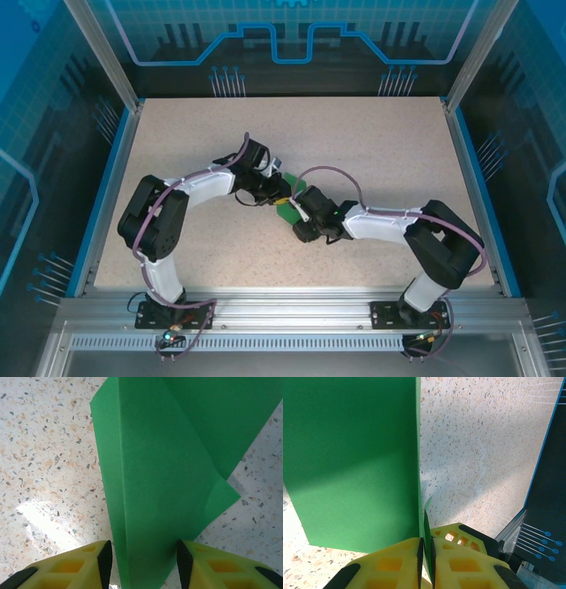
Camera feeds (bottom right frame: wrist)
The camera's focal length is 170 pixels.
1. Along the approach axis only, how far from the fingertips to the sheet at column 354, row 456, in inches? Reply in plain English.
Along the gripper's pointing direction, the sheet at column 354, row 456 lies ahead of the fingertips by 1.6 in.
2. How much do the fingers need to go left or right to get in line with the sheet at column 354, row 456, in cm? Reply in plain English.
Measured sideways from the fingers, the position of the sheet at column 354, row 456 is 4.9 cm to the left.
